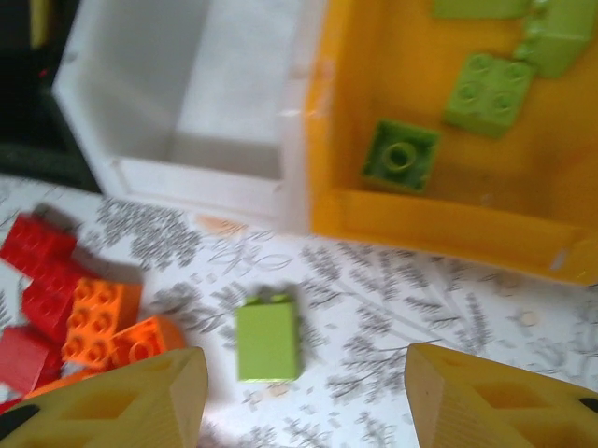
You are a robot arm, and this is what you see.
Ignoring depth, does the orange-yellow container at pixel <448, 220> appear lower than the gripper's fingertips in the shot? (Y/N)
N.
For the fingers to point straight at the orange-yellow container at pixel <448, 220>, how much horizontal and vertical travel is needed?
Go 2.4 inches to the right and 0.3 inches up.
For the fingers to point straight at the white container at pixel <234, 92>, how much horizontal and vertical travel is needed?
Go 1.7 inches to the left and 1.9 inches up.
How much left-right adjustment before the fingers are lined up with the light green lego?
For the light green lego: 0.7 inches to the left.
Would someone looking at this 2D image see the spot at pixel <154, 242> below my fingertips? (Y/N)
N.
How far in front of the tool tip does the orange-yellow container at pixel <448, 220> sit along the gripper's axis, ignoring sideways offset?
Roughly 2.7 inches ahead of the tips.
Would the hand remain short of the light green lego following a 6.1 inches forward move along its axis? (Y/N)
N
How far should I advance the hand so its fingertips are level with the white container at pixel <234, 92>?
About 7.0 inches.
